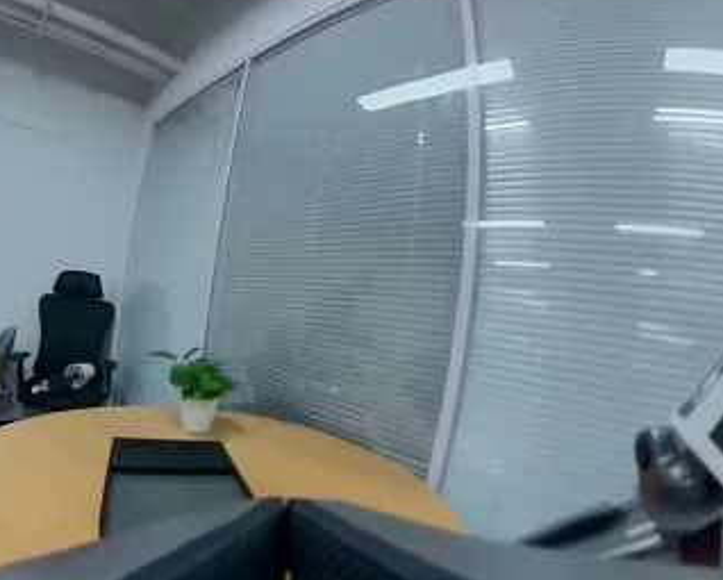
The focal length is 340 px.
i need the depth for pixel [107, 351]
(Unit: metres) Looks like 1.948 metres.
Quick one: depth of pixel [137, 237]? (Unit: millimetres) It's about 1984 millimetres away.
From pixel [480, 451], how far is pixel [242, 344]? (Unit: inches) 36.8 inches
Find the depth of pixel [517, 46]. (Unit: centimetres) Looks like 91.5 centimetres.
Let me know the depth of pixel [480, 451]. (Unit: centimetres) 81.9 centimetres.
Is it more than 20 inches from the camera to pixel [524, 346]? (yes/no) yes
